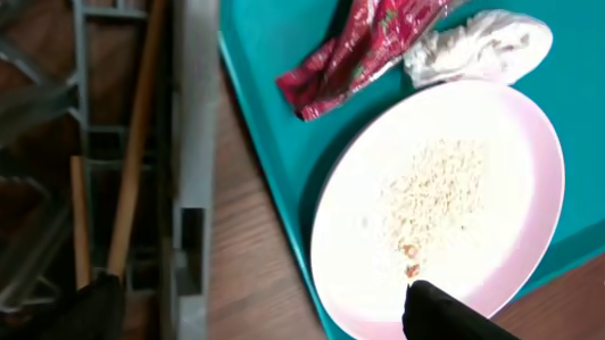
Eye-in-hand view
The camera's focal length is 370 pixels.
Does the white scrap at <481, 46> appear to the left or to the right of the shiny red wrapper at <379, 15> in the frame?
right
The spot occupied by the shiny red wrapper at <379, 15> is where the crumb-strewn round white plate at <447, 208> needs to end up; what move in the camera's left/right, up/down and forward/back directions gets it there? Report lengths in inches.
2.6 in to the left, 4.1 in up, 2.6 in back
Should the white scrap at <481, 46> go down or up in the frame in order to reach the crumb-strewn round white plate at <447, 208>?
down
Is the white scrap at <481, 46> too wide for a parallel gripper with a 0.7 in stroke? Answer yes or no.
yes
